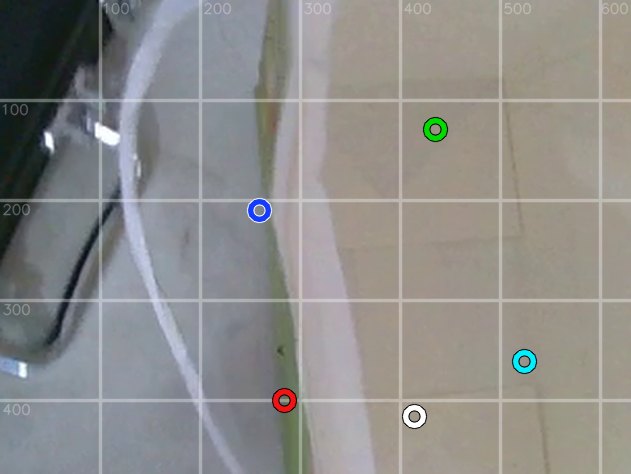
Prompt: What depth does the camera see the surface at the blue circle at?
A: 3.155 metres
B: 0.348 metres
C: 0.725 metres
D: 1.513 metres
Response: B

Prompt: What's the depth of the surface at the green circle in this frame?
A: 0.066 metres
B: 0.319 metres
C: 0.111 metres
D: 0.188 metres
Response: B

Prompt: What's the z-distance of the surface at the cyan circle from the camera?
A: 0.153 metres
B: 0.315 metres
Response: B

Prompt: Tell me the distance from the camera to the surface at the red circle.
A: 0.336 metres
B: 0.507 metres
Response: A

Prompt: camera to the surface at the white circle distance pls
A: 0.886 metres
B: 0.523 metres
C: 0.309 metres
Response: C

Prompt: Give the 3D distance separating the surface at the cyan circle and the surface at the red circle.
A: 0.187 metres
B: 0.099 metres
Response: B

